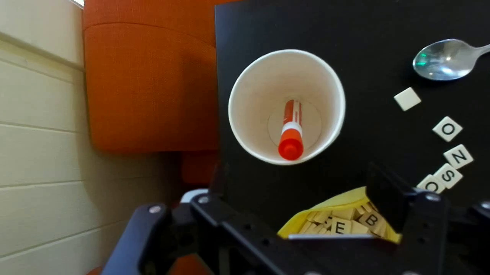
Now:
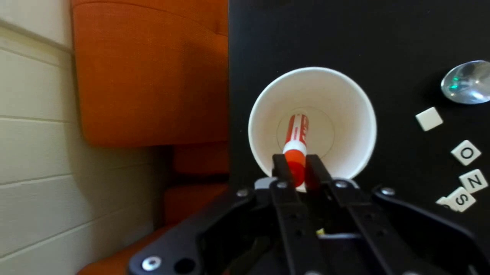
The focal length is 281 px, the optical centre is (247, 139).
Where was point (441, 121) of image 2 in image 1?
[419, 100]
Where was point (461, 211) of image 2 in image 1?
[449, 187]
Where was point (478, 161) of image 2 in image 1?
[460, 136]
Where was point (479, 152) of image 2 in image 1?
[460, 127]
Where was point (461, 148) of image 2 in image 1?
[442, 124]
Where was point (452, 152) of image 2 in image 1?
[434, 129]
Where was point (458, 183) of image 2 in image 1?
[442, 160]
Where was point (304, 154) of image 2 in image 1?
moved
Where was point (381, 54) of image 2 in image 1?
[356, 43]
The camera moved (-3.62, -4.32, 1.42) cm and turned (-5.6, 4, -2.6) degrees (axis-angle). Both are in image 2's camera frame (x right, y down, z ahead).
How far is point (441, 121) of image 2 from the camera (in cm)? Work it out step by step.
In image 1: (419, 100)
Lens distortion: small
Without the rotation = (419, 100) rotated by (5.6, -4, 2.6) degrees = (398, 81)
Parallax in x = 398 − 441 = -43 px
Pixels from centre = 398 − 247 = 151 px
Depth = (focal length × move right − pixels from centre × move ahead) / parallax = (281 × (-3.62) − 151 × 1.42) / (-43) = (-1017.22 − 214.42) / (-43) = -1231.64 / (-43) = 28.6 cm
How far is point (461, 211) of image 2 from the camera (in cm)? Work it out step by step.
In image 1: (449, 187)
Lens distortion: small
Without the rotation = (449, 187) rotated by (5.6, -4, 2.6) degrees = (417, 166)
Parallax in y = 166 − 211 = -45 px
Pixels from centre = 166 − 139 = 27 px
Depth = (focal length × move down − pixels from centre × move ahead) / parallax = (281 × (-4.32) − 27 × 1.42) / (-45) = (-1213.92 − 38.34) / (-45) = -1252.26 / (-45) = 27.8 cm
